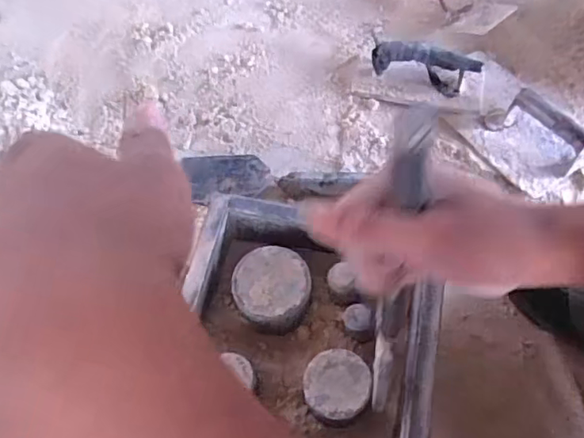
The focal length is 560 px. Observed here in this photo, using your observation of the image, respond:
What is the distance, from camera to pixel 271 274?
1.737 feet

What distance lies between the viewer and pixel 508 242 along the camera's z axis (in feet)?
0.896

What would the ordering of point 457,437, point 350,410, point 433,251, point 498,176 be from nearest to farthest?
1. point 433,251
2. point 350,410
3. point 457,437
4. point 498,176

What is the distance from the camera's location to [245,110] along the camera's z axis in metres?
0.770

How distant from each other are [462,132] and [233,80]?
32.7 centimetres

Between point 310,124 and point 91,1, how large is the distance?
393mm

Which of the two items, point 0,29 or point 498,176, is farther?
point 0,29

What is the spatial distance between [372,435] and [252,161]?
0.356 metres

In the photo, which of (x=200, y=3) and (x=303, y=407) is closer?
(x=303, y=407)

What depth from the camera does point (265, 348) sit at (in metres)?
0.543

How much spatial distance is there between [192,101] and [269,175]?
175 millimetres

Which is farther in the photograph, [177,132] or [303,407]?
[177,132]

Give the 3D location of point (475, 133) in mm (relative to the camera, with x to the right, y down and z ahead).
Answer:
(248, -115, 754)

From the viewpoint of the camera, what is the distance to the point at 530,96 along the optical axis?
0.696 meters

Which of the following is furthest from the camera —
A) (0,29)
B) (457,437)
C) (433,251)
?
(0,29)

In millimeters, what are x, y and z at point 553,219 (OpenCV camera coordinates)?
(133, 0, 284)

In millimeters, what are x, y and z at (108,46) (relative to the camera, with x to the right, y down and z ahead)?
(-271, -255, 824)

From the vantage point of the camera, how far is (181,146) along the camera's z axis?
0.738 metres

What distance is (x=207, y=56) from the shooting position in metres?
0.821

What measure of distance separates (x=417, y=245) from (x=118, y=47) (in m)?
0.687

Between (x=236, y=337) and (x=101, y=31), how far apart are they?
0.540m

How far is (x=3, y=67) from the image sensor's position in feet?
2.615

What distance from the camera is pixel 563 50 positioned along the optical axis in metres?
0.831
